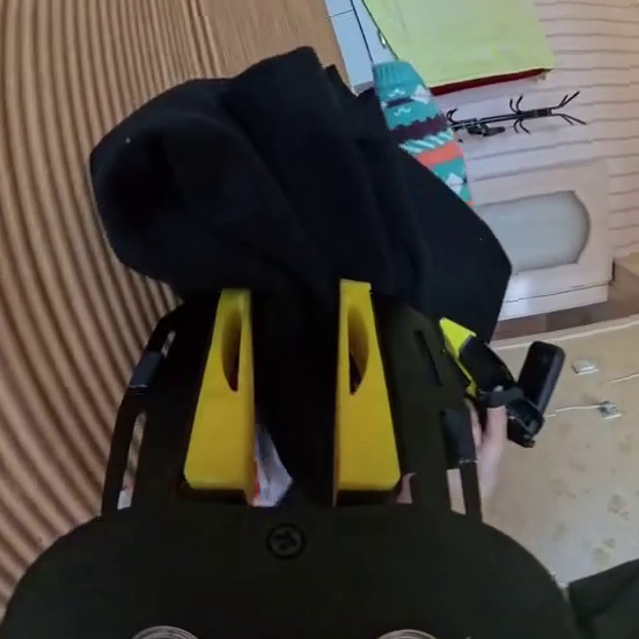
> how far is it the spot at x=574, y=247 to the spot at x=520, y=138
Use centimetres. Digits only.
70
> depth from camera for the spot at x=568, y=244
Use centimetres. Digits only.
154
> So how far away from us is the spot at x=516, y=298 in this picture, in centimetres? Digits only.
175
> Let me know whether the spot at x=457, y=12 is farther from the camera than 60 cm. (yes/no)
yes
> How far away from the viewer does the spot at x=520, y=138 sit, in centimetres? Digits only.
141
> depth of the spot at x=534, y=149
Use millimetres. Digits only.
1409
